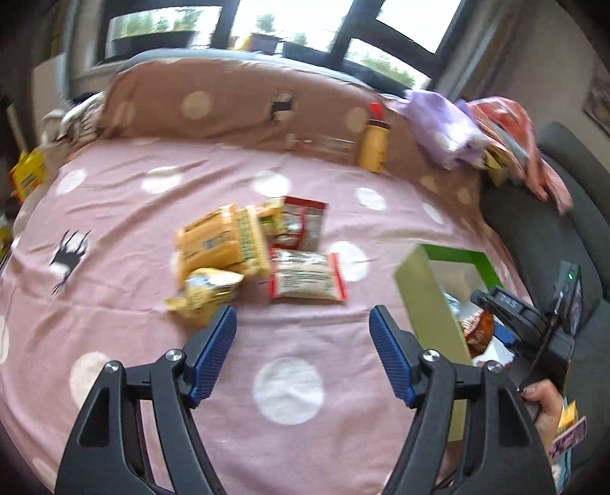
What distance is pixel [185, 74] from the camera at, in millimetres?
Somewhere near 370 millimetres.

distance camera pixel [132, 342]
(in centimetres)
Looks like 17.5 centimetres.

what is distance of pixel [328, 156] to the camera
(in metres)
I'd estimate 0.531 metres.

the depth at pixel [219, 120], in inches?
I'd say 18.1 inches.

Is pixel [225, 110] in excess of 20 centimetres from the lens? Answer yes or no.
yes

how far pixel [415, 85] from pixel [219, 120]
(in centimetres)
My estimate is 132.6 centimetres.

